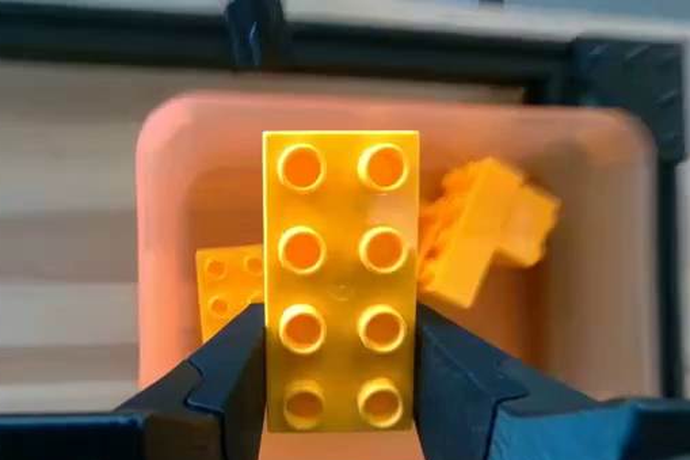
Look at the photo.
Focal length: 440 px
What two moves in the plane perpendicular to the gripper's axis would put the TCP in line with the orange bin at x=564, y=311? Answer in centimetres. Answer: right: 12.1 centimetres, down: 4.9 centimetres
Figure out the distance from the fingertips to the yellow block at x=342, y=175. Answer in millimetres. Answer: 39 millimetres
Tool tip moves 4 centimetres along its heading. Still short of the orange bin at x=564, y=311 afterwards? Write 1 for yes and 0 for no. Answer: 1
